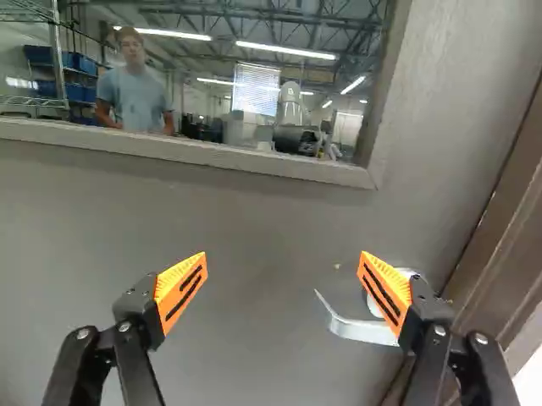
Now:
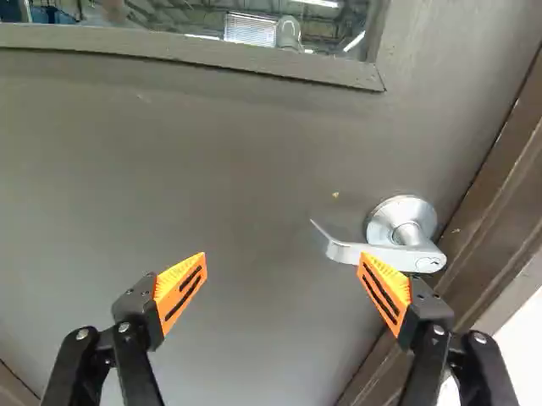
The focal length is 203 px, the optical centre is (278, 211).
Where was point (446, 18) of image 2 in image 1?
[426, 135]
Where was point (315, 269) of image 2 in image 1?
[317, 333]
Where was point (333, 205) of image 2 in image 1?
[334, 276]
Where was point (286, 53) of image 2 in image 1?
[293, 161]
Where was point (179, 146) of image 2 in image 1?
[197, 226]
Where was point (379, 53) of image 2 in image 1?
[370, 162]
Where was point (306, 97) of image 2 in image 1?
[309, 192]
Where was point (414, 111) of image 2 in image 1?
[402, 203]
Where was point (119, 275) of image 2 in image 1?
hidden
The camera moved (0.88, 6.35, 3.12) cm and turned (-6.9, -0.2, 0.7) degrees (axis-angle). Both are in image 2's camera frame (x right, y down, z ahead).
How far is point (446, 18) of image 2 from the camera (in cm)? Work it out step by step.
Match in image 1: (426, 135)
Lens distortion: too large to triangulate
Depth by eye ≈ 17.1 cm
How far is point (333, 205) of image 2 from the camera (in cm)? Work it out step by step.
Match in image 1: (334, 276)
Lens distortion: small
Corrected for the turn = (334, 276) rotated by (6.9, 0.2, -0.7) degrees = (334, 249)
Disparity in y = 249 − 205 = 44 px
Pixels from centre = 249 − 211 = 38 px
Depth = (focal length × move down − pixels from centre × move ahead) / disparity = (203 × 6.35 − 38 × 3.12) / 44 = (1289.05 − 118.56) / 44 = 1170.49 / 44 = 26.6 cm
